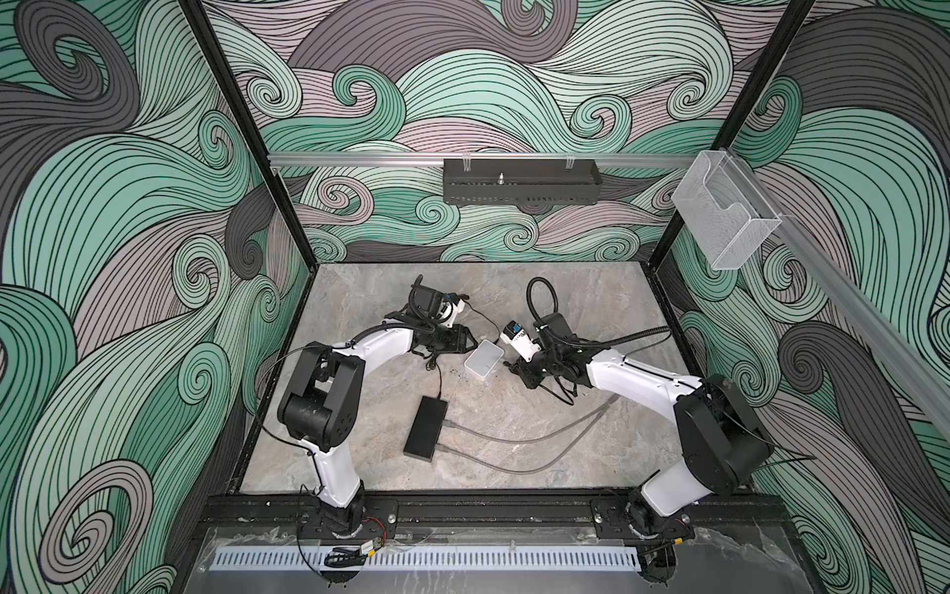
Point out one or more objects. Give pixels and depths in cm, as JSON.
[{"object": "black power adapter with cable", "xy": [431, 365], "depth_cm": 98.4}, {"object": "grey ethernet cable", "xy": [450, 423], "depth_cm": 87.1}, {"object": "white slotted cable duct", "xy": [223, 558], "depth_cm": 70.4}]
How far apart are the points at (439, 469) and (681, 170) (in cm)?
103.4
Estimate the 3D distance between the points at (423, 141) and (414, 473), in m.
0.829
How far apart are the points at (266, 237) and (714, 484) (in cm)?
112.7
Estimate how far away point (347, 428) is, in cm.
51.9
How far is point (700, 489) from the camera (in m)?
0.508
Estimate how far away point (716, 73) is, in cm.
83.6
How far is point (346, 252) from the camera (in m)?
1.260
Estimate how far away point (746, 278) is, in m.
0.886
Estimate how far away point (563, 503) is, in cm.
78.1
